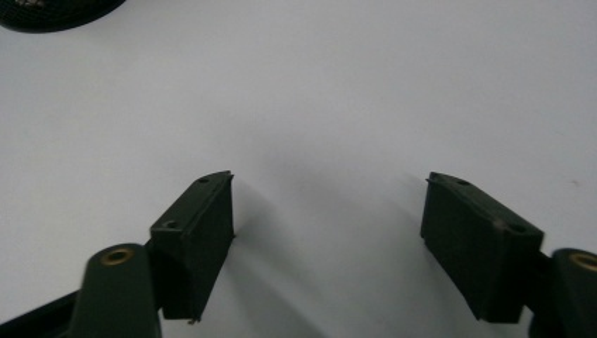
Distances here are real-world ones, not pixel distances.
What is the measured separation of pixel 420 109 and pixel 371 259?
0.070 m

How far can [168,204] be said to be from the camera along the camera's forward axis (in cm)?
11.3

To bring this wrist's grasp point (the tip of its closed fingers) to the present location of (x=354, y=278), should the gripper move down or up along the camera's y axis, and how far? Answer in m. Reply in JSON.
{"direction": "down", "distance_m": 0.027}

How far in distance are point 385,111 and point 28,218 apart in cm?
14.4

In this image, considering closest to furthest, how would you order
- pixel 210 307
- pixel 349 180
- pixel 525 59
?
1. pixel 210 307
2. pixel 349 180
3. pixel 525 59

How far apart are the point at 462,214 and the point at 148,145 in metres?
0.116

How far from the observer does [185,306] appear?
0.217 ft

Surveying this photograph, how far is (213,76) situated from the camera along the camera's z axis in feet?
0.469

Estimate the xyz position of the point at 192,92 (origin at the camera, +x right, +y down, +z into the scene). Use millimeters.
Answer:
(-48, -35, 139)

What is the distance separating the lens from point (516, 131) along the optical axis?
125 mm

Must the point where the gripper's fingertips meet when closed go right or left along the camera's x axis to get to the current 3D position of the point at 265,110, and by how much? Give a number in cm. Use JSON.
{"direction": "left", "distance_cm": 2.3}

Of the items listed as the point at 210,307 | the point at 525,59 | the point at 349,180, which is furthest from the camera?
the point at 525,59

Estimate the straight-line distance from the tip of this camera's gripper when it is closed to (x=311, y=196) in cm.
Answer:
0.4

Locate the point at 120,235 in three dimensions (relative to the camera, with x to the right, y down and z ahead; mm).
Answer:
(-63, 23, 108)

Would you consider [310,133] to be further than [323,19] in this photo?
No

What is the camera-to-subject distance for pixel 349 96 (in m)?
0.136

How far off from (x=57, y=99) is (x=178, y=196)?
0.082m

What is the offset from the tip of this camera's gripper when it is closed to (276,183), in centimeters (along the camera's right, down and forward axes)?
(-1.7, -0.3, 0.4)

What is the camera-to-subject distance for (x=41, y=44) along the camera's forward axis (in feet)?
0.516

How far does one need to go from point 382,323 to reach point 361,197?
4.2cm

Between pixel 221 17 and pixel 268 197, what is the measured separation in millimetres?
110

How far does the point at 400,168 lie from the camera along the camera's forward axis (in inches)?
4.66

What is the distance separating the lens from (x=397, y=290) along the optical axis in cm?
9.7

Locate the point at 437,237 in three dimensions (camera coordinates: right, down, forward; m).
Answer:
(0.039, 0.019, 0.086)

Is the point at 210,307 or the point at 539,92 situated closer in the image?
the point at 210,307

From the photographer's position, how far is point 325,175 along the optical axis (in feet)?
0.385

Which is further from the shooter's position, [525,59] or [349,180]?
[525,59]
